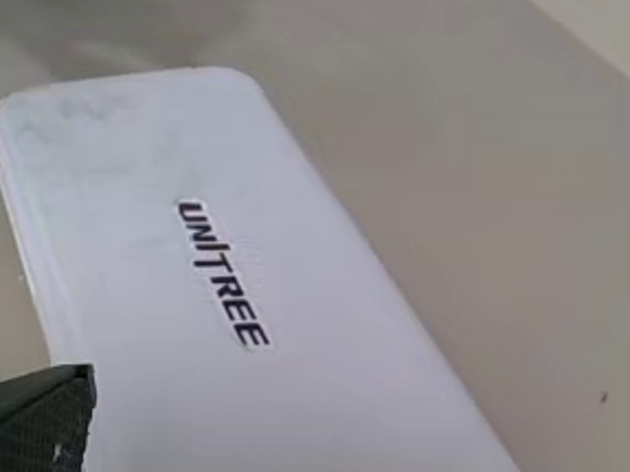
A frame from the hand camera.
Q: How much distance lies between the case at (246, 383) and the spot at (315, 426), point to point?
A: 0.7 inches
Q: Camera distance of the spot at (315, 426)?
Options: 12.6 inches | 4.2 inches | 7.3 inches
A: 7.3 inches
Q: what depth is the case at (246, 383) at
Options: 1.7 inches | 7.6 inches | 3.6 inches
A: 7.6 inches
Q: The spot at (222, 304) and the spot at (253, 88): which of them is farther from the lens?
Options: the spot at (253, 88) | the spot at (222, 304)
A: the spot at (253, 88)
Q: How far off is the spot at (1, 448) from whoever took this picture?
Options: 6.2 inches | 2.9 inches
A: 2.9 inches
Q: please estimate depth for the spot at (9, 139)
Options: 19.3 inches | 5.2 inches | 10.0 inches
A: 10.0 inches
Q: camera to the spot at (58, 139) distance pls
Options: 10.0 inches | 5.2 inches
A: 10.0 inches
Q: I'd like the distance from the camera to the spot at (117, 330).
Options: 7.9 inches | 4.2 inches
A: 7.9 inches
